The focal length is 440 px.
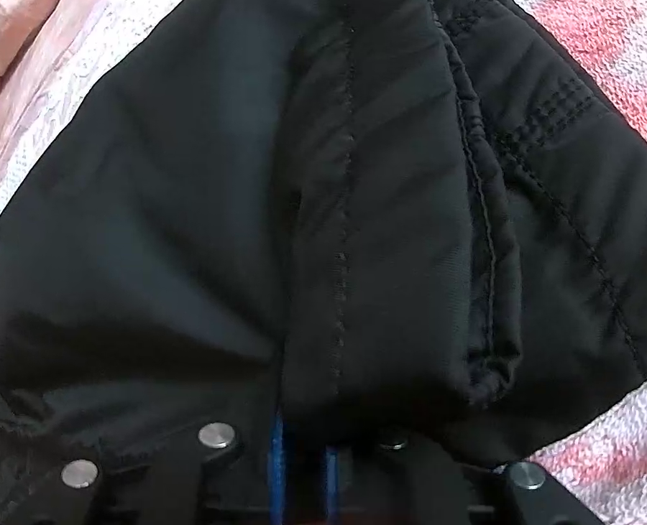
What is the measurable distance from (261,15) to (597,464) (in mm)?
163

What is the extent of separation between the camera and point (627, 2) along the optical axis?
0.089 meters

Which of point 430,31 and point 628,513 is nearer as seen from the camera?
point 628,513

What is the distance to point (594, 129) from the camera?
0.089 meters

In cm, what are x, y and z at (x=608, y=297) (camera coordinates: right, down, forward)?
(6.4, 0.8, 8.5)

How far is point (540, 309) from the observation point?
0.092m

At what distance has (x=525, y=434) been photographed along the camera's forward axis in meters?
0.088

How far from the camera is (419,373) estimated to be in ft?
0.271

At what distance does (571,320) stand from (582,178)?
0.033 m

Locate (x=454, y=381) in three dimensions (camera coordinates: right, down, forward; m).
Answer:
(0.025, 0.023, 0.081)

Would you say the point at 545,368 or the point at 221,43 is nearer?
the point at 545,368

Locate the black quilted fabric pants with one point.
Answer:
[305, 176]

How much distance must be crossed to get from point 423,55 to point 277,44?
5.4 cm

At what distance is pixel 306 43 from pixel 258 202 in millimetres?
54

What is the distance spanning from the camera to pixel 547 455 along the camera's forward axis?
86mm

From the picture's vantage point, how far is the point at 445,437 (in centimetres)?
8.8

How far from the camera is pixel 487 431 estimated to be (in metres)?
0.090

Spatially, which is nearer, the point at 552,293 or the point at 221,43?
the point at 552,293
